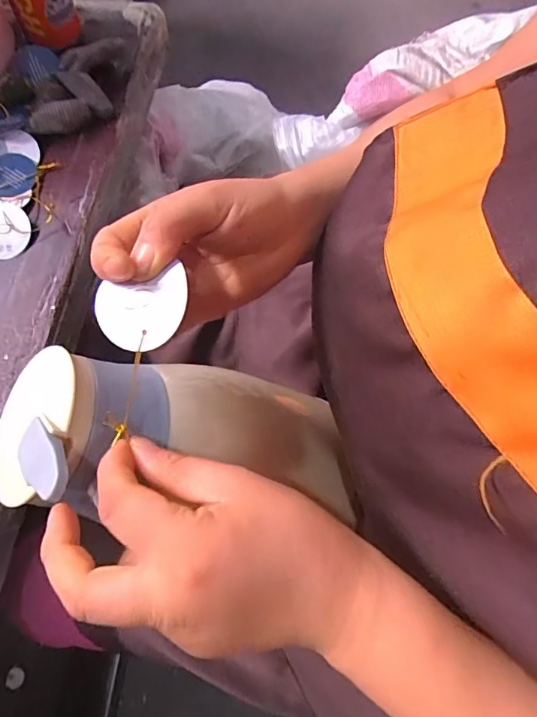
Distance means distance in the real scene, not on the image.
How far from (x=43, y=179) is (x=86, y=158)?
49 mm

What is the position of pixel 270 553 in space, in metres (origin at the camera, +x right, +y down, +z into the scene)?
(-0.001, 0.075, 0.193)

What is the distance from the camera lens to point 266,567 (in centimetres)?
19.0

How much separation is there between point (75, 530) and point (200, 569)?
0.066 meters

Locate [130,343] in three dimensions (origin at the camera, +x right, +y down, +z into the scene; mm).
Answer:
(-69, -9, 223)

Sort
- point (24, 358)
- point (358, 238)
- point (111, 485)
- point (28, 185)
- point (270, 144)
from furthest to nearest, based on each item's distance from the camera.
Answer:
point (270, 144) > point (28, 185) > point (24, 358) > point (358, 238) > point (111, 485)

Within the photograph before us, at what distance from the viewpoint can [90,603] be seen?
0.186 metres

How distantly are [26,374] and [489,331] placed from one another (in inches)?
9.76

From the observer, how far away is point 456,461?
20.2cm

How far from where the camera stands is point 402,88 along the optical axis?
1.999ft

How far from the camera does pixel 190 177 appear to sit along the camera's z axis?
2.112 feet

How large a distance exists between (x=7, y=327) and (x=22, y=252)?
76 millimetres

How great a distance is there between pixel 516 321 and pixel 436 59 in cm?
59.9

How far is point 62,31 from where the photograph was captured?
0.473m

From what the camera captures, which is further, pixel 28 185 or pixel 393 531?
pixel 28 185

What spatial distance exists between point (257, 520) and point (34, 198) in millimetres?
395

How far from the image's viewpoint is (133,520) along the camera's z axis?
0.188m

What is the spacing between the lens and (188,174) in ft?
2.097

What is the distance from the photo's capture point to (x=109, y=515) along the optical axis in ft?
0.633

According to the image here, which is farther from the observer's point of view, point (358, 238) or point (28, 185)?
point (28, 185)

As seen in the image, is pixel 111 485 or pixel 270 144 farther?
pixel 270 144

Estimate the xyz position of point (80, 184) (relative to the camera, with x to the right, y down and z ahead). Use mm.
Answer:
(-190, -177, 441)

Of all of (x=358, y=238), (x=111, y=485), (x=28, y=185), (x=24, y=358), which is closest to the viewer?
(x=111, y=485)
